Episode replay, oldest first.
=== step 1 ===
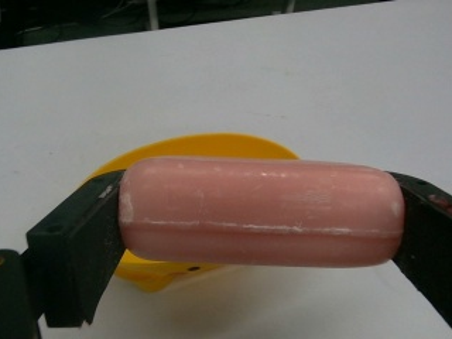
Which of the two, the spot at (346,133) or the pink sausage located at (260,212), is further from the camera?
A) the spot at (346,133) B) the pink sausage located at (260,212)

A

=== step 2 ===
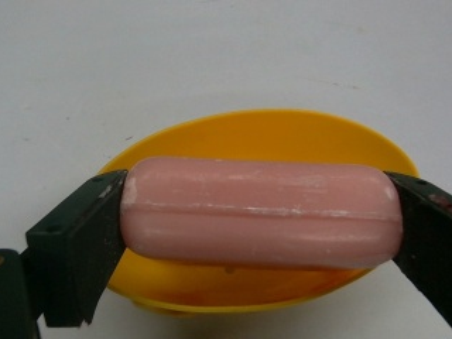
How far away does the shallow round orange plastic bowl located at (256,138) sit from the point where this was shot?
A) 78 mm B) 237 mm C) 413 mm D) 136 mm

D

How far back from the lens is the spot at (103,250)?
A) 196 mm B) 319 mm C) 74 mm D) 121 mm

C

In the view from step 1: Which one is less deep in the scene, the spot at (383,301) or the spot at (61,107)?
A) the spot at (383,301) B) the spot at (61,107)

A

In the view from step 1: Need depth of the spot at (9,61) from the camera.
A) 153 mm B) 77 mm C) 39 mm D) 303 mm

D

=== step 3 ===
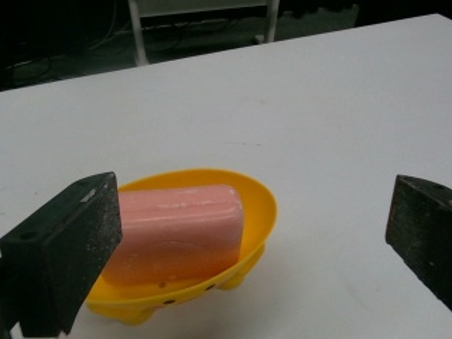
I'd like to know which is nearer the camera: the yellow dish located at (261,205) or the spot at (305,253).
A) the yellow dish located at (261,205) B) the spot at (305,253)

A

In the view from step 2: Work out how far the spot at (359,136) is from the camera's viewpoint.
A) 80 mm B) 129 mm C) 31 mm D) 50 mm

B

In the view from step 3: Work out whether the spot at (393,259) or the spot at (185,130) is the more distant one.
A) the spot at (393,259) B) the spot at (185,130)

B

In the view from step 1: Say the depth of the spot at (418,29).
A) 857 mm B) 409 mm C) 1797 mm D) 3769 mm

B

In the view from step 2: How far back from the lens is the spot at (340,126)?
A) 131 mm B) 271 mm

A

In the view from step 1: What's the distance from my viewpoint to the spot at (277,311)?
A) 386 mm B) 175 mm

B

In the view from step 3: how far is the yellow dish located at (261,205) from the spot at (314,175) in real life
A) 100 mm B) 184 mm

A

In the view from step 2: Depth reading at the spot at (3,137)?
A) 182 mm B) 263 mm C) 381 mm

A

